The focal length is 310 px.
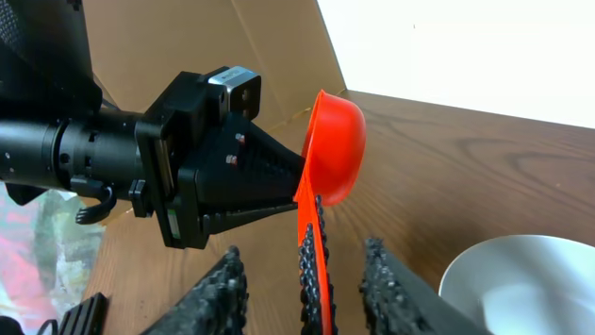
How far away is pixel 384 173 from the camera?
0.516m

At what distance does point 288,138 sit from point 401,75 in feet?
1.047

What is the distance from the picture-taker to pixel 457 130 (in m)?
0.535

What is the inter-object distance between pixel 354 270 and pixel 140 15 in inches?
29.35

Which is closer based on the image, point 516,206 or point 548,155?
point 516,206

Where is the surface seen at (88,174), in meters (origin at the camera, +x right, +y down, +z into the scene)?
(-0.117, 0.004, 0.168)

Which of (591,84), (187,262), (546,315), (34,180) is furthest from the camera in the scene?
(187,262)

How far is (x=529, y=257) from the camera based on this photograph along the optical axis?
0.230 metres

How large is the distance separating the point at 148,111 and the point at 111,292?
1.758ft

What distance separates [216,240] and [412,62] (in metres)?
0.539

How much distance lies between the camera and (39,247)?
0.805 metres

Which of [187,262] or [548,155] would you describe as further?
[187,262]

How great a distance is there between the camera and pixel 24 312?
0.841m

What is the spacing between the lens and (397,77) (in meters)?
0.725

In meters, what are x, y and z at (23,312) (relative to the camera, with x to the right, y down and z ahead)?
(-0.762, 0.404, 0.840)

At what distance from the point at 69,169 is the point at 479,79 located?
23.42 inches

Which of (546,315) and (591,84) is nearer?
(546,315)

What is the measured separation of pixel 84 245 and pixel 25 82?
2.855ft

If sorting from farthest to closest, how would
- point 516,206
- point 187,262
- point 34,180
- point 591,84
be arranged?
point 187,262 > point 591,84 > point 516,206 > point 34,180

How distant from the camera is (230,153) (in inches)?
6.88

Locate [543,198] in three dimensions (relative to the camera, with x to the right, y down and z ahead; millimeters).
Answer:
(284, 36, 353)

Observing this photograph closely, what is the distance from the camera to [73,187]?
0.168 meters

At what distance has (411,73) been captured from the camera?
67.4 centimetres
